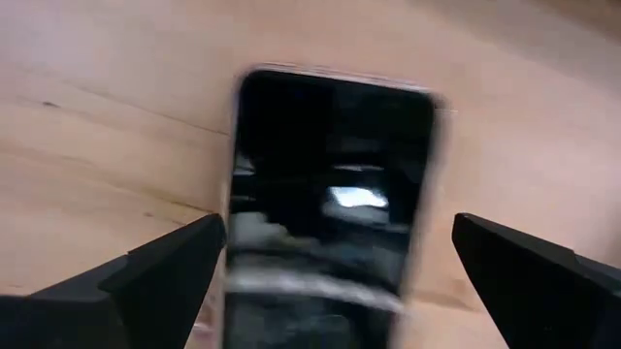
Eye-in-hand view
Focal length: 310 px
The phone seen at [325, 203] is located 1.7cm from the end effector's fingertips.
